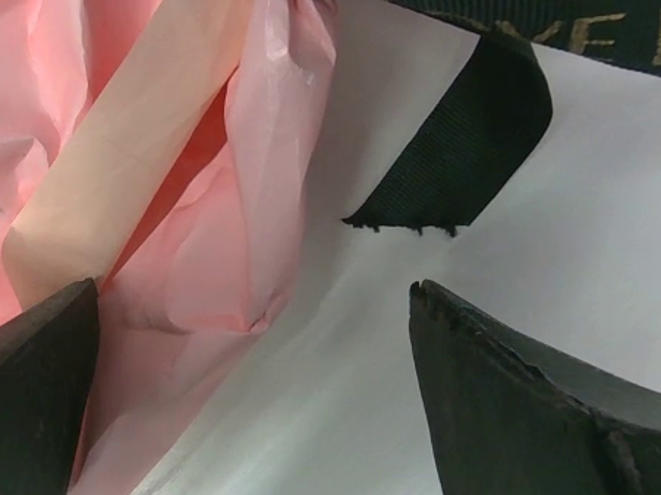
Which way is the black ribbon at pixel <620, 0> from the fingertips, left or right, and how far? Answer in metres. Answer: Around 0.060 metres right.
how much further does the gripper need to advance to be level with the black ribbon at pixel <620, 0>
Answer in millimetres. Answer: It's 11 millimetres.
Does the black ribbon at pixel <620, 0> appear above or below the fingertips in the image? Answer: The black ribbon at pixel <620, 0> appears above the fingertips in the image.
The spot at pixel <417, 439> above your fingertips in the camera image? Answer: No.
